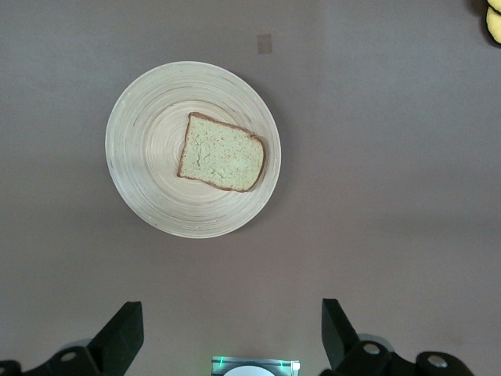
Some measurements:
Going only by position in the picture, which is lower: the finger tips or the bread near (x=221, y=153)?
The finger tips
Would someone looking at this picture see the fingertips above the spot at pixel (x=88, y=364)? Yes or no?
Yes
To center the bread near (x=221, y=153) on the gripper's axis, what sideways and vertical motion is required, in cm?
Left: 4.5 cm and up: 9.6 cm
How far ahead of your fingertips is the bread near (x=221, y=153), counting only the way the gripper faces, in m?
0.365 m
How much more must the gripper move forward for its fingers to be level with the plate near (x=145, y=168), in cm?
39.2 cm
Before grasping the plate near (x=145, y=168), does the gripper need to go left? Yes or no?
Yes
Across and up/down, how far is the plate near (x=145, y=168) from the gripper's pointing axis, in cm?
Left: 18.6 cm and up: 6.9 cm
